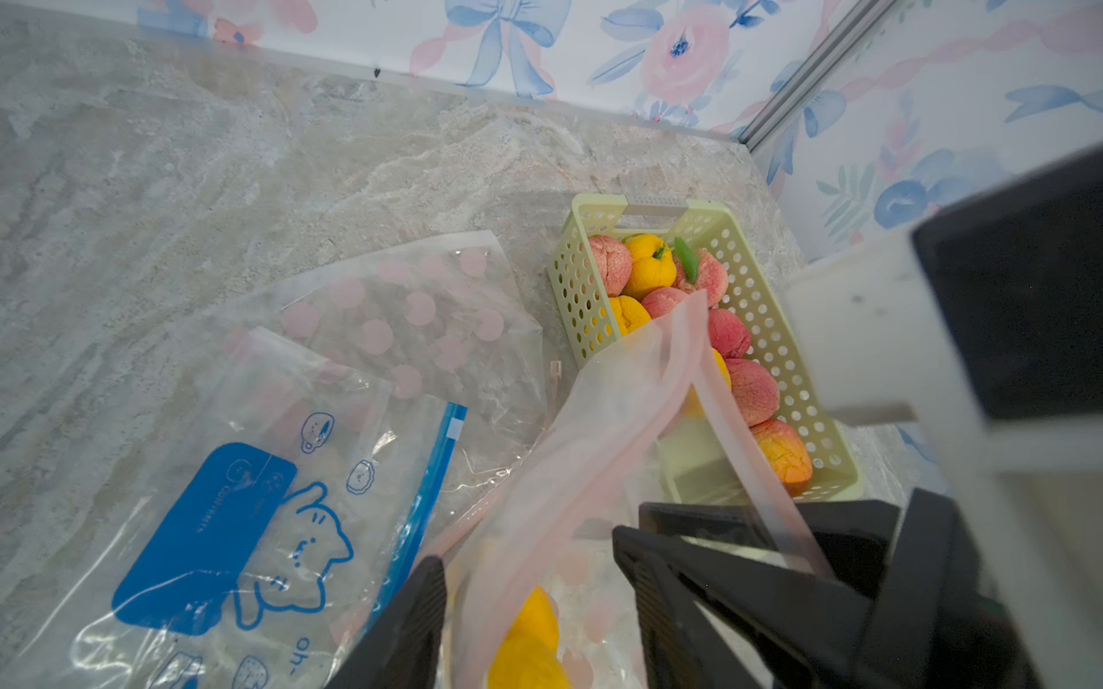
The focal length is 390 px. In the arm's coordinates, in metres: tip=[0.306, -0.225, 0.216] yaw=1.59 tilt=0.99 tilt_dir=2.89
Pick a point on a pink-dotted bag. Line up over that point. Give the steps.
Pink-dotted bag: pixel (413, 309)
Going straight down, the gripper lands at: (432, 563)
Offset right in the image ≈ -0.039 m
Offset up in the image ≈ 0.177 m
Image right, in the arm's axes = (cos(yaw), sin(yaw)) = (cos(1.59), sin(1.59)) = (-0.019, 1.000)
Image up, in the arm's axes = (-sin(yaw), cos(yaw)) = (-1.000, -0.019)
Move = offset right × image right + offset up × image up = -0.039 × (-0.019, 1.000) + 0.177 × (-1.000, -0.019) = (-0.176, -0.042) m
Goal = tip + move = (0.306, -0.225) + (-0.176, -0.042) = (0.130, -0.267) m
Distance to move = √((-0.176)² + (-0.042)²) = 0.181 m
Lined up before moving (within 0.02 m)? 0.181 ≥ 0.02, so no
